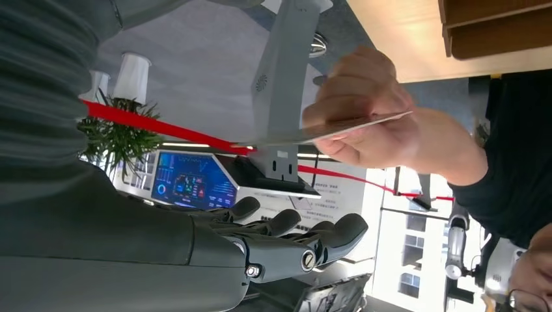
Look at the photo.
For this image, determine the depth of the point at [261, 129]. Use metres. around 1.41 metres
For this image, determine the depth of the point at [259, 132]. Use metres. around 1.42 metres
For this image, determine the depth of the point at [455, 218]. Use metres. around 1.78 metres
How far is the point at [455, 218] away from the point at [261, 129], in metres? around 1.39 metres
